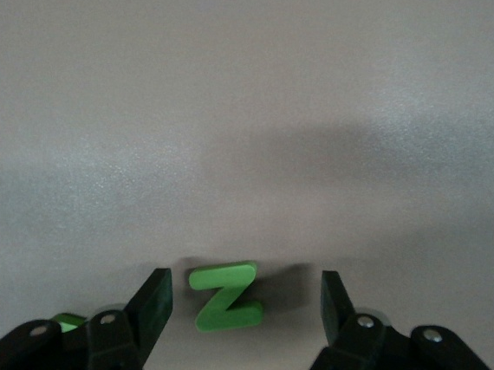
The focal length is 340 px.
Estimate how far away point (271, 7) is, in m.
0.167
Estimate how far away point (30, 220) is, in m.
0.166
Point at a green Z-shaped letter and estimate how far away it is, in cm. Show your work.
Location: (218, 315)
Endpoints: (221, 265), (231, 328)
Size in pixels = √((231 − 221)² + (328 − 265)²) = 64 px
Actual size ≈ 3.0 cm
Depth = focal length × actual size / size in pixels = 340 × 3.0 / 64 = 15.9 cm
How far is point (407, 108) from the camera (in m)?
0.167
